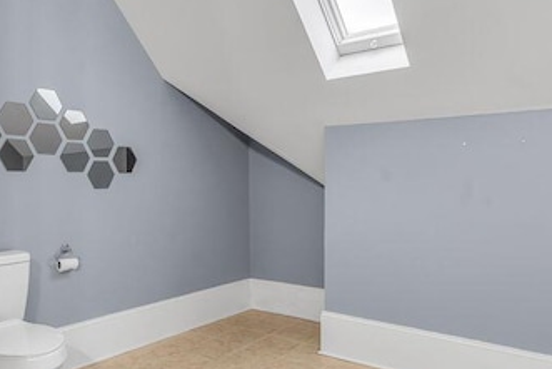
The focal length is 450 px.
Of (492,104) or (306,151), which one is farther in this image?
(306,151)

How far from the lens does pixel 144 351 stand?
107 inches

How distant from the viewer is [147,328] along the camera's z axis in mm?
2836

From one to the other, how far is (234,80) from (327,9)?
0.74 meters

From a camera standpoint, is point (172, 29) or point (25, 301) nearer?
point (25, 301)

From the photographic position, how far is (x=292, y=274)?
3.64 meters

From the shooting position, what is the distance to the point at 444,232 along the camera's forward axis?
2535 millimetres

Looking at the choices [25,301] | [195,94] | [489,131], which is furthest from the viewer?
[195,94]

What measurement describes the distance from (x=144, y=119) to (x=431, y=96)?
1.70m

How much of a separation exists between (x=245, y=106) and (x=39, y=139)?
52.5 inches

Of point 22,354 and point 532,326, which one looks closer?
point 22,354

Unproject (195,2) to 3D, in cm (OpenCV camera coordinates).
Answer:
(-45, -99, 242)

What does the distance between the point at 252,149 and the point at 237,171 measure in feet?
0.82

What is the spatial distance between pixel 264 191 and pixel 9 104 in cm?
211

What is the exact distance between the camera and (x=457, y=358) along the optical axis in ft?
8.07

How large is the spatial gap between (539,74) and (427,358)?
1.51 metres

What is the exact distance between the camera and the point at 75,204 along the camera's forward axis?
2447 millimetres

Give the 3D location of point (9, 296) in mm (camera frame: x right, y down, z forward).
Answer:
(-1229, 514, 1912)

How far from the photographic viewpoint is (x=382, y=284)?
8.86 ft

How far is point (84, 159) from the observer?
2.48 metres

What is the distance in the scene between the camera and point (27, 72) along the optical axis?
221 centimetres

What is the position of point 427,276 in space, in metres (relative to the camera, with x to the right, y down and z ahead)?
(0.81, 0.50, 2.58)

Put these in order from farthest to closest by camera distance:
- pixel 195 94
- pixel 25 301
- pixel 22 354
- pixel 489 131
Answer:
pixel 195 94 > pixel 489 131 > pixel 25 301 > pixel 22 354
